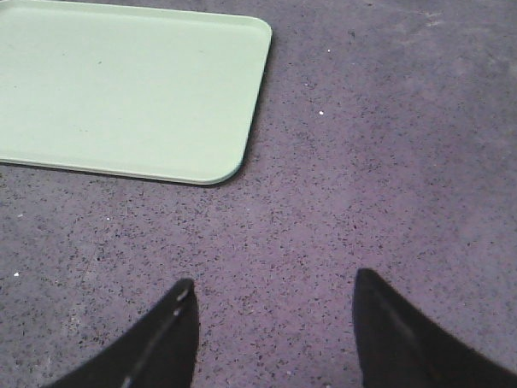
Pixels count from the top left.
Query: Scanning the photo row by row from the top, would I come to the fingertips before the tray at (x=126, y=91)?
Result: No.
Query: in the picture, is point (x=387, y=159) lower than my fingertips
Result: No.
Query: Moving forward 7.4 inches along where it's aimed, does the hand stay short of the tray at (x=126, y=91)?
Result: Yes.
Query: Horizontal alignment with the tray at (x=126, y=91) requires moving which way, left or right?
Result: left
